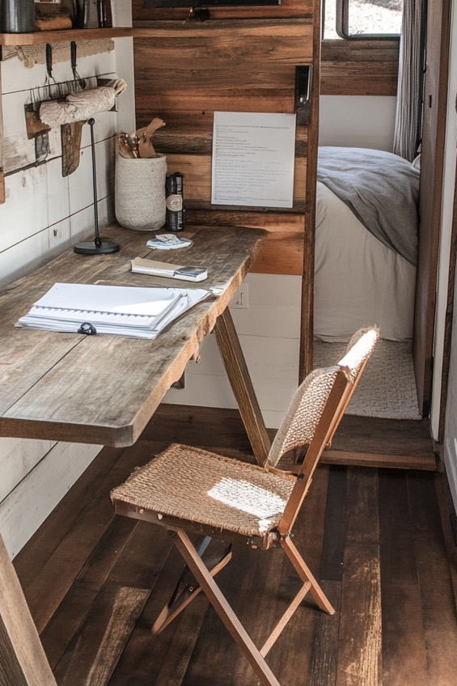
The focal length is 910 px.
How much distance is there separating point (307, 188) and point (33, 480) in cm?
142

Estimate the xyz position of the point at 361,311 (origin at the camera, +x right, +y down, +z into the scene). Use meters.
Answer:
(0.66, -0.16, 4.49)

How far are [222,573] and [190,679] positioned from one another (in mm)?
470

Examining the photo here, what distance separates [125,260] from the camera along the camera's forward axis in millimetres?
2825

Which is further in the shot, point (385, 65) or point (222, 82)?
point (385, 65)

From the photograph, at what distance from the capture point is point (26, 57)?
2550mm

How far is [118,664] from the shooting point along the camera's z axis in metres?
2.34

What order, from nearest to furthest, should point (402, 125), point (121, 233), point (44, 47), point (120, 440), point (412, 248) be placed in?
point (120, 440), point (44, 47), point (121, 233), point (412, 248), point (402, 125)

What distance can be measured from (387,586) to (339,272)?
6.82ft

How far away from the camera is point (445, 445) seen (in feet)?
11.0

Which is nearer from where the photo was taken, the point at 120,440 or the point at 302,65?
the point at 120,440

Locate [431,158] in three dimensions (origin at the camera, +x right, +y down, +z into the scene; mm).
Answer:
(832, -758, 3679)

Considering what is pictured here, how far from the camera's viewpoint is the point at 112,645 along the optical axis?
2.40 m

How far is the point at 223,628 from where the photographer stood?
8.17 ft

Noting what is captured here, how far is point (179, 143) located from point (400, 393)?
147 centimetres

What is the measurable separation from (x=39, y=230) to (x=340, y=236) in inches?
78.2

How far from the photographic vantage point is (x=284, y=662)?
2.36 m

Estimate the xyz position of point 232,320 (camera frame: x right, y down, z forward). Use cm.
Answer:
(1, -8, 334)

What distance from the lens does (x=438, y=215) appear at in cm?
335

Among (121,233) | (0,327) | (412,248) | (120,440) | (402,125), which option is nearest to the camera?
(120,440)

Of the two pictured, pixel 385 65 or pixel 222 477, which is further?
pixel 385 65

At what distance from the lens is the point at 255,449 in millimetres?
3380

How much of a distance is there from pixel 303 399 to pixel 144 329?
41cm
